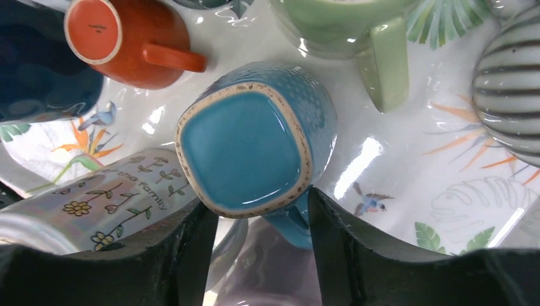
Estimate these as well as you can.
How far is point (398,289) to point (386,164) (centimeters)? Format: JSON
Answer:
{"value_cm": 16.1}
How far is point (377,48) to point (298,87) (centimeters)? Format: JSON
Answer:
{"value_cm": 3.7}
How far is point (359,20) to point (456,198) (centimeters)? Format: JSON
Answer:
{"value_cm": 16.0}
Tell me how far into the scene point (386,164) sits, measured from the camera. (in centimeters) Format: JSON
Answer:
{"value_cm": 20.0}
